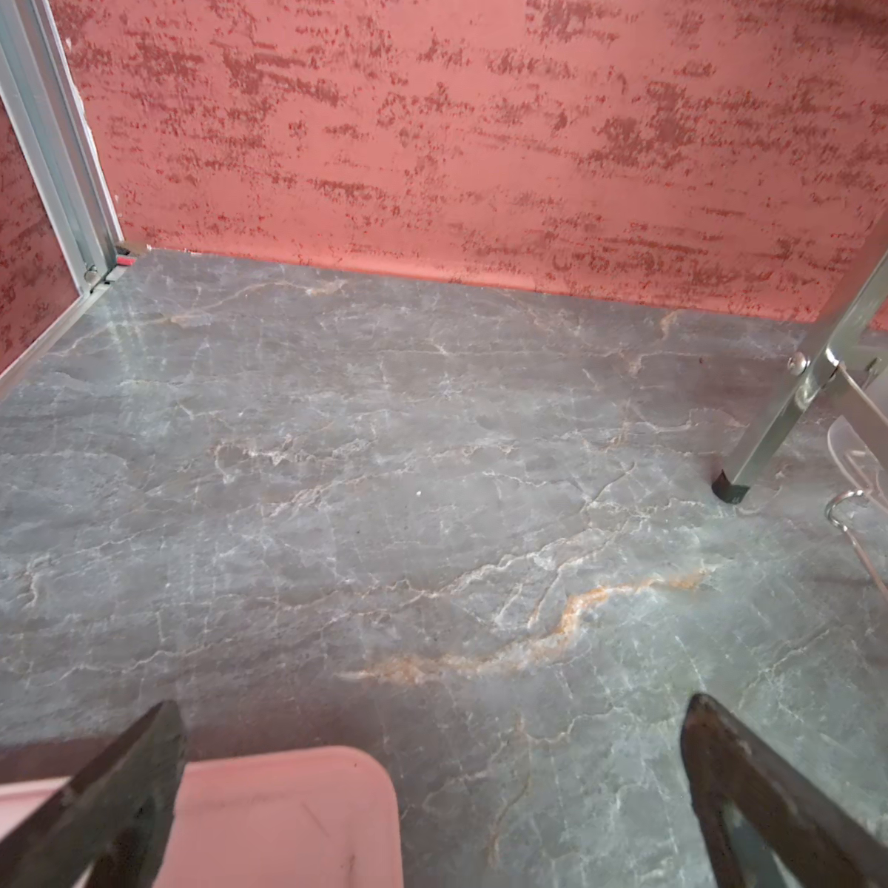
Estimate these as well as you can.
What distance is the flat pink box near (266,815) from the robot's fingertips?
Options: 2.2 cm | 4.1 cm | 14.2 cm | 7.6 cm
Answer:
7.6 cm
